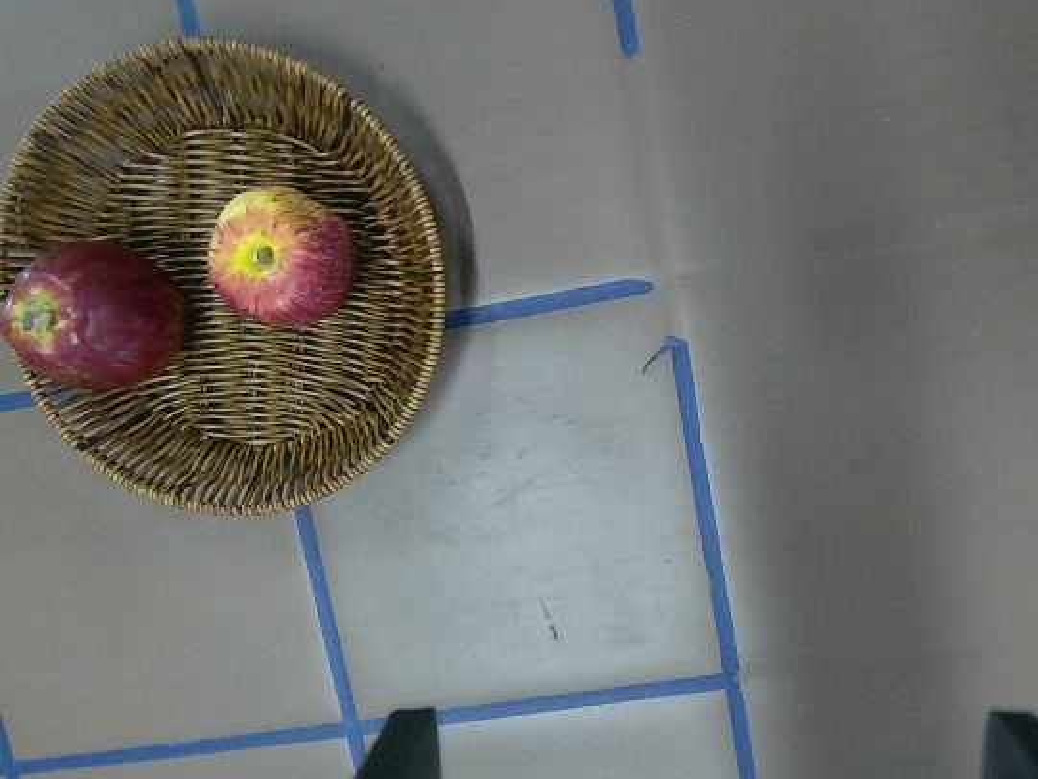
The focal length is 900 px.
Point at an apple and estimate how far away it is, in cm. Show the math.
Location: (283, 252)
Endpoints: (257, 317), (308, 197)
Apparent span = √((308 − 257)² + (317 − 197)²) = 130 px
Physical span ≈ 6.6 cm
Depth = focal length × physical span / apparent span = 900 × 6.6 / 130 = 45.7 cm
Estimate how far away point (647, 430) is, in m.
0.512
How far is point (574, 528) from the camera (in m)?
0.525
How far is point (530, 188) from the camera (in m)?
0.494
